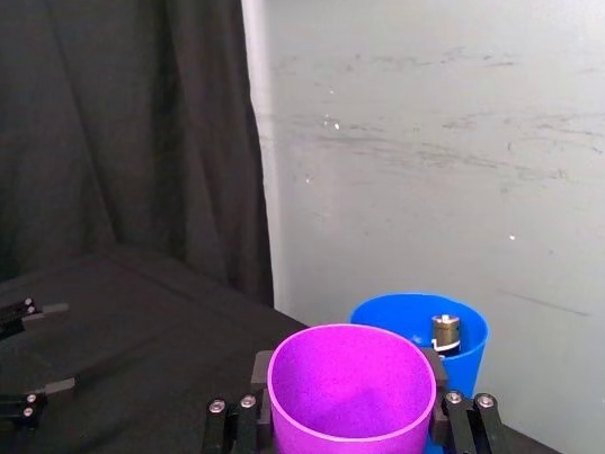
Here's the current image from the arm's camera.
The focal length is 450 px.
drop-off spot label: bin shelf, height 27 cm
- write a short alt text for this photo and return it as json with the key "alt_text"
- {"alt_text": "a robot gripper holding a cup in front of another cup, beside a scuffed wall and dark fabric"}
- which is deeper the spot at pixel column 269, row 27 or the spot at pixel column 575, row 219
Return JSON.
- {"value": "spot at pixel column 269, row 27"}
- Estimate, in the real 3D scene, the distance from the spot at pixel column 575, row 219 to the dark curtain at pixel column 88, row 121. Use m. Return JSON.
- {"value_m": 0.745}
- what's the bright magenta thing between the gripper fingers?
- it's a plastic-looking cup, seen from above its open rim.
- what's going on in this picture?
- a gripper is holding an empty-looking purple cup near a blue cup with a small metallic part in it, with black cloth on the left and a marked grey wall on the right.
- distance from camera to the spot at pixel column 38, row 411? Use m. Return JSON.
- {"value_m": 0.311}
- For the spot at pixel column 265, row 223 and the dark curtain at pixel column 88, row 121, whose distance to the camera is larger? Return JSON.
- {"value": "spot at pixel column 265, row 223"}
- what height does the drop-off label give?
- 27 cm
